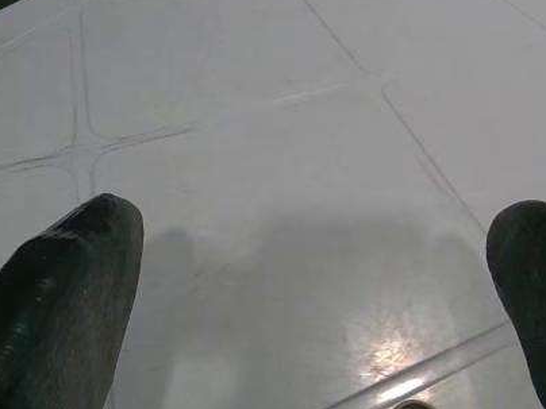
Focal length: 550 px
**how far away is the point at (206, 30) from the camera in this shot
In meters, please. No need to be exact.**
0.25 meters

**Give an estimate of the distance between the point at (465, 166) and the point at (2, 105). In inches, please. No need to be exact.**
7 inches

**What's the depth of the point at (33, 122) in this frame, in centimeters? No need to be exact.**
20 centimeters

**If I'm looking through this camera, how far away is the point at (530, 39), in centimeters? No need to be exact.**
27 centimeters

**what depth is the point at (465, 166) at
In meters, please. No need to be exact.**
0.19 meters

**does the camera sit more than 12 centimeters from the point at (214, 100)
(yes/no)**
yes

